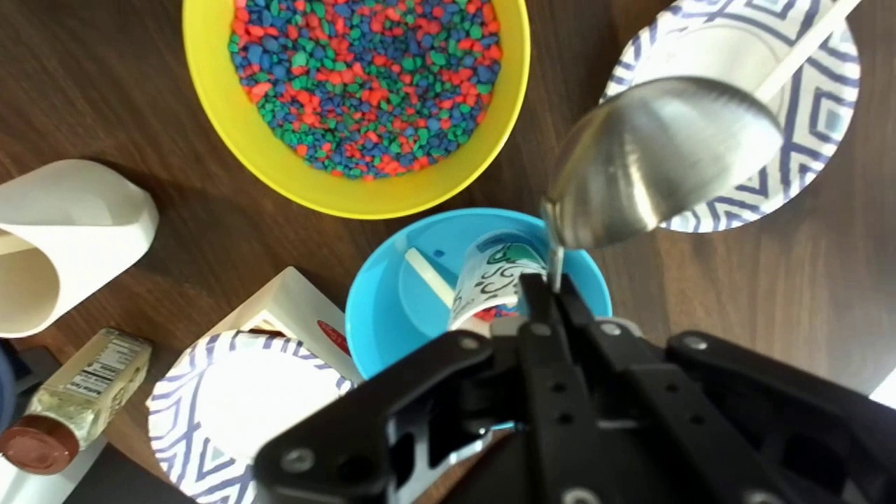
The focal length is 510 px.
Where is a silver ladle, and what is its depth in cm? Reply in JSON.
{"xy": [661, 157], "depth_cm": 12.7}
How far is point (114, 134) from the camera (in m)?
0.348
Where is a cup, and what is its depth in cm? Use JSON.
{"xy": [493, 279], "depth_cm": 29.1}
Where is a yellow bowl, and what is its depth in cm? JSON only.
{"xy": [364, 199], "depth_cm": 30.9}
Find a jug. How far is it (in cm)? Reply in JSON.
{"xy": [99, 253], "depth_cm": 29.1}
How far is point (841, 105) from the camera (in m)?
0.303
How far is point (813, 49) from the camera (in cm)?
28.9
